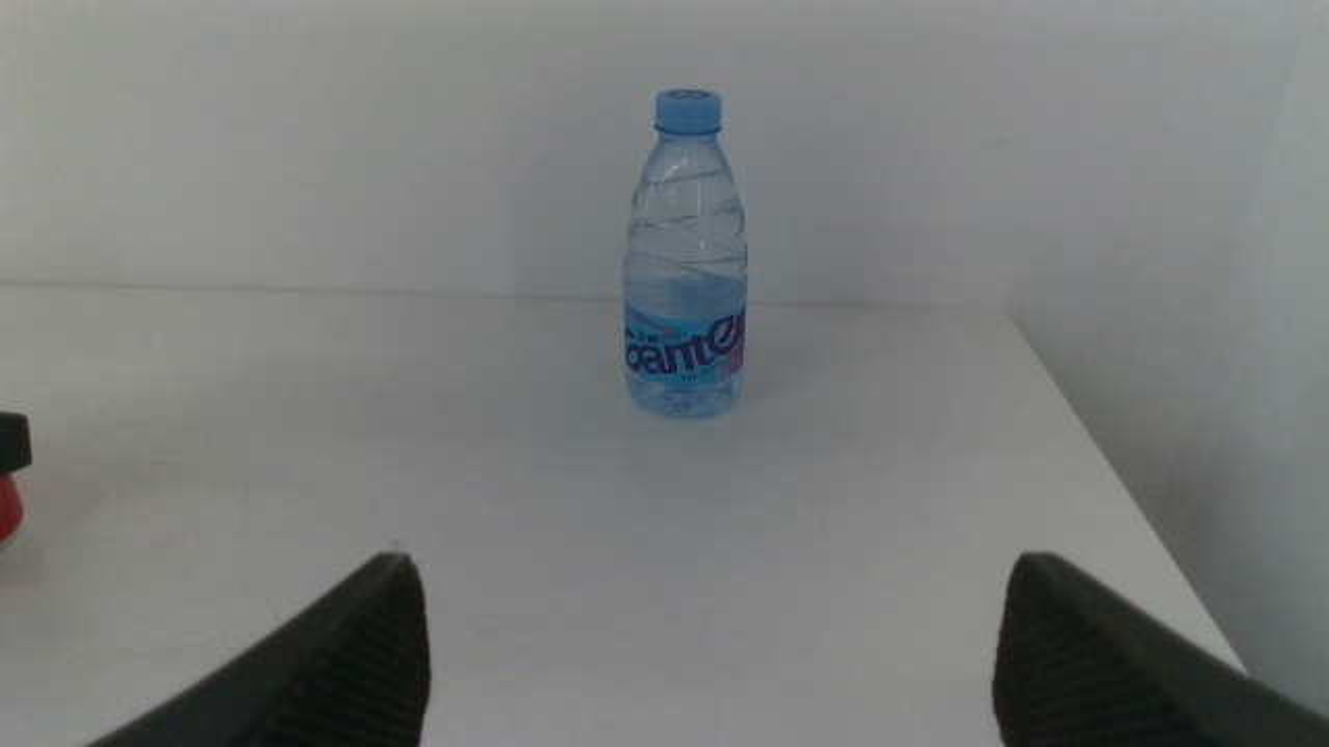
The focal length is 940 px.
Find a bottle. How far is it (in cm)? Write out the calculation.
Location: (686, 260)
Edges: (685, 90), (685, 416)
Span in pixels = 416 - 90 = 326 px
Actual span ≈ 16.9 cm
Depth = focal length × actual span / span in pixels = 940 × 16.9 / 326 = 48.7 cm
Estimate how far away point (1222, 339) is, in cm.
63.3
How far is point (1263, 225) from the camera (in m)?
0.59
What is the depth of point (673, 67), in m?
0.57
